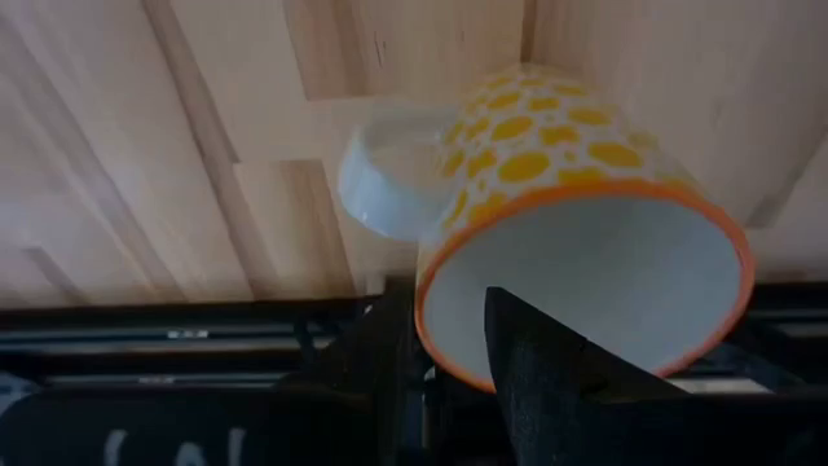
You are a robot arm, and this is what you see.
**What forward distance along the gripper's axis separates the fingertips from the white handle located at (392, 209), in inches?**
0.4

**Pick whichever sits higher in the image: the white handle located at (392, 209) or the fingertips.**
The white handle located at (392, 209)

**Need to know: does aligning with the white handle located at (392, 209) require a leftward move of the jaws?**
Yes

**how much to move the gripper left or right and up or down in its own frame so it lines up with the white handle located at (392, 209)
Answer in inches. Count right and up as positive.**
[-0.7, 1.0]

